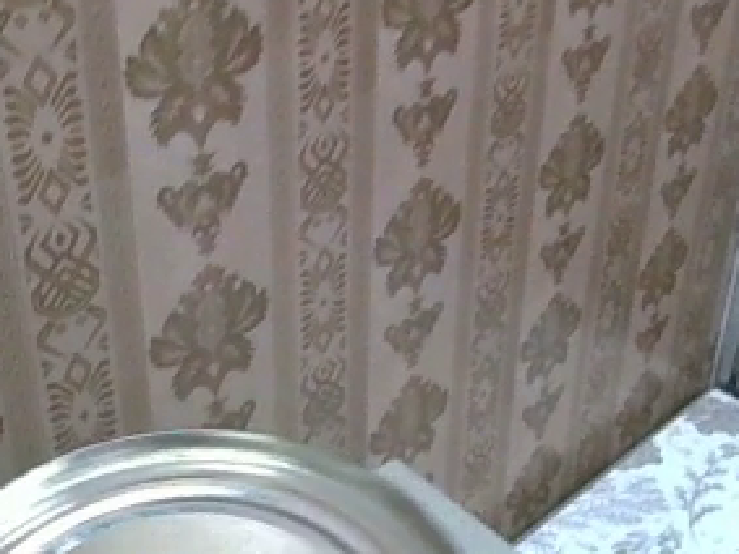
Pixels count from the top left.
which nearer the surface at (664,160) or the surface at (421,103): The surface at (421,103).
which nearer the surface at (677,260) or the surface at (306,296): The surface at (306,296).
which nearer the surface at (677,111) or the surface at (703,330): The surface at (677,111).
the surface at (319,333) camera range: 54.8 cm.
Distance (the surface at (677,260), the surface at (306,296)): 40.6 cm.
